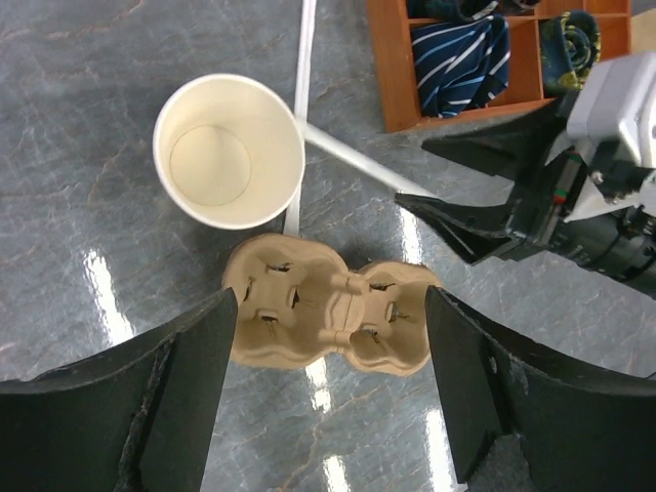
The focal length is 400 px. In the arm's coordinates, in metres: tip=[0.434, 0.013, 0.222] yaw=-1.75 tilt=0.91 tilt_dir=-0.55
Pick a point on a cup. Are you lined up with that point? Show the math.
Cup: at (229, 146)
Spot straight below the gripper: (239, 262)
Error right in the picture ≈ -0.001 m
Error up in the picture ≈ 0.090 m
Picture right, in the arm's axes = (cos(yaw), sin(yaw)) = (cos(-1.75), sin(-1.75)) = (-0.178, -0.984)
Picture up, in the arm's axes = (-sin(yaw), cos(yaw)) = (0.984, -0.178)
Move = error right × picture right + error up × picture up = -0.001 × (-0.178, -0.984) + 0.090 × (0.984, -0.178) = (0.089, -0.015) m
Target = tip + move = (0.434, 0.013) + (0.089, -0.015) = (0.523, -0.002) m
Distance to move = √(0.089² + (-0.015)²) = 0.090 m
Lined up (within 0.02 m)? 0.090 ≥ 0.02, so no
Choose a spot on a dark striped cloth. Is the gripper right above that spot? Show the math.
Dark striped cloth: at (461, 60)
Spot straight below the gripper: (239, 262)
Error right in the picture ≈ 0.189 m
Error up in the picture ≈ 0.168 m
Picture right, in the arm's axes = (cos(yaw), sin(yaw)) = (cos(-1.75), sin(-1.75)) = (-0.178, -0.984)
Picture up, in the arm's axes = (-sin(yaw), cos(yaw)) = (0.984, -0.178)
Move = error right × picture right + error up × picture up = 0.189 × (-0.178, -0.984) + 0.168 × (0.984, -0.178) = (0.132, -0.216) m
Target = tip + move = (0.434, 0.013) + (0.132, -0.216) = (0.566, -0.203) m
Distance to move = √(0.132² + (-0.216)²) = 0.253 m
Lined up (within 0.02 m)? 0.253 ≥ 0.02, so no
